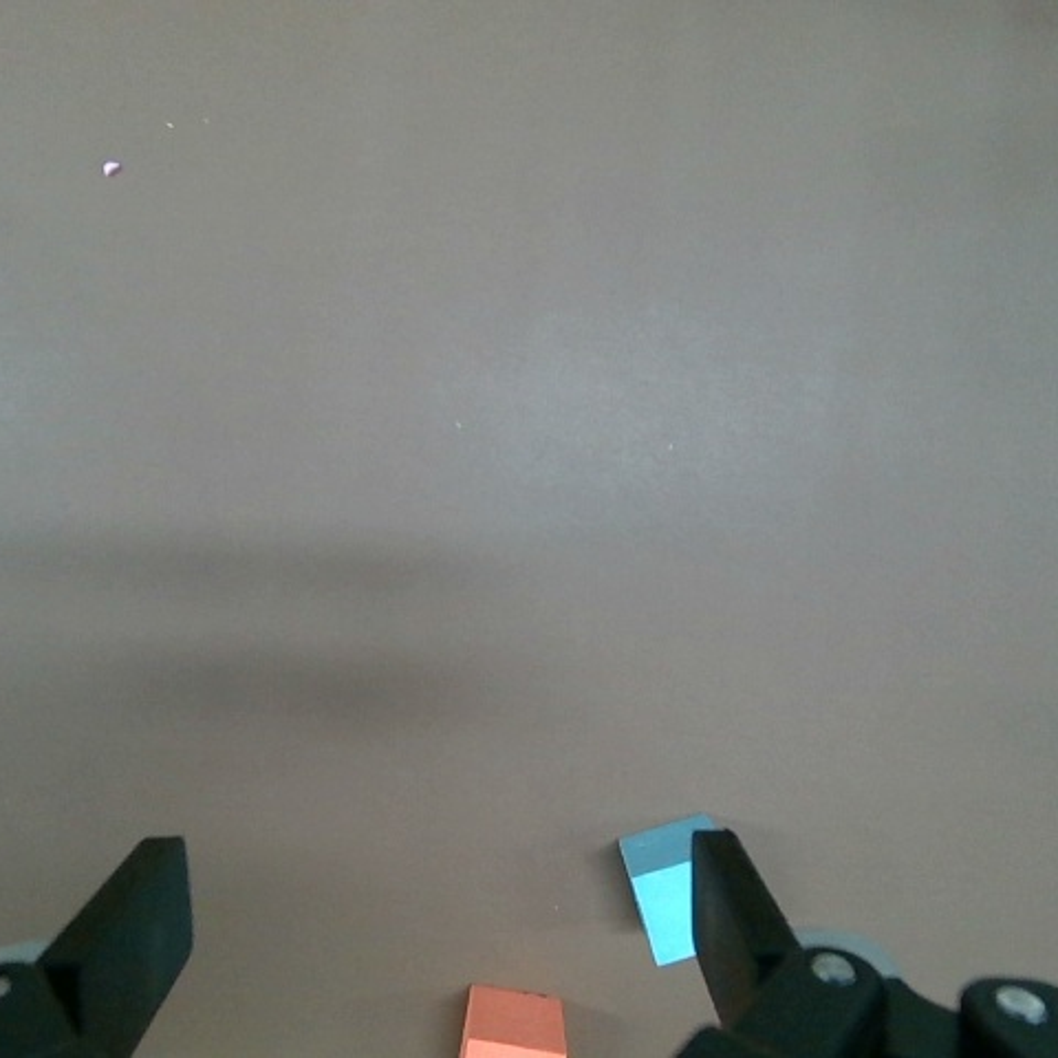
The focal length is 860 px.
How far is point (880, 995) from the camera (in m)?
0.100
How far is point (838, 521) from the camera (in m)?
0.554
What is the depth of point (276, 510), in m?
0.550
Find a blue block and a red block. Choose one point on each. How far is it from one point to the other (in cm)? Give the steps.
Blue block: at (657, 854), depth: about 53.4 cm
Red block: at (505, 1023), depth: about 54.0 cm
Offset across the image: about 14.7 cm
Depth offset = 54.0 - 53.4 = 0.6 cm
Total distance = sqrt(offset across the image^2 + depth offset^2) = sqrt(14.7^2 + 0.6^2) = 14.7 cm
